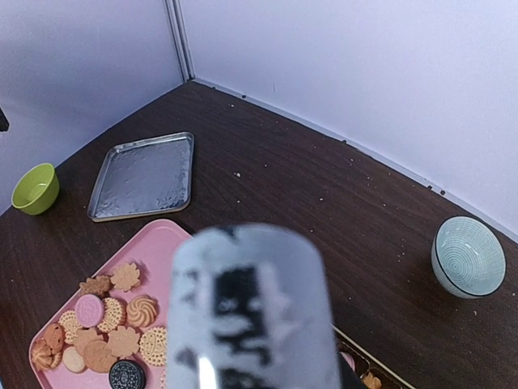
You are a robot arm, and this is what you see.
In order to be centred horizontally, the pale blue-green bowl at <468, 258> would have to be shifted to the left.
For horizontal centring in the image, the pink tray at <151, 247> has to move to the right.
